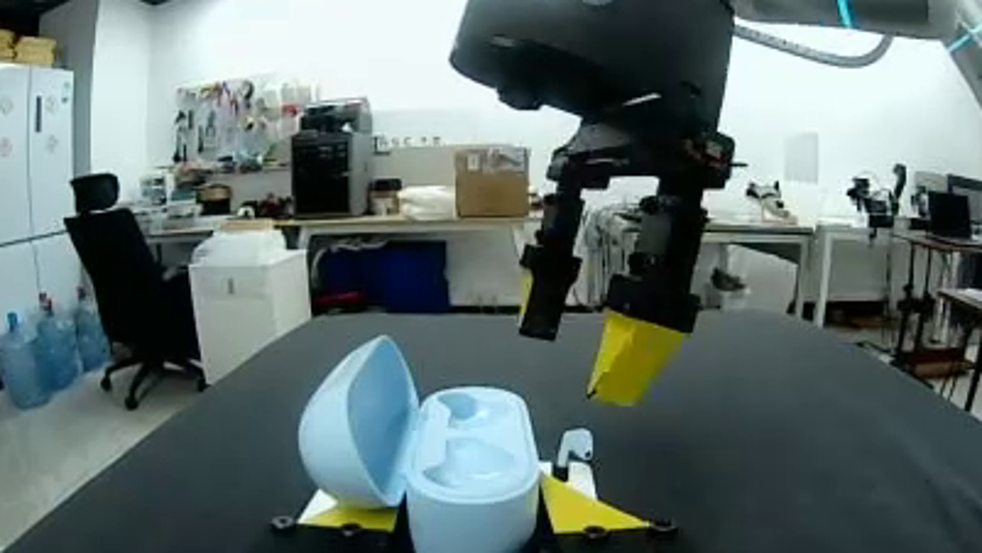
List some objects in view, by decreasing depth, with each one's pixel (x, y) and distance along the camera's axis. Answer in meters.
- cardboard box: [491, 182], 2.431 m
- white cabinet: [238, 311], 2.075 m
- black office chair: [145, 311], 2.034 m

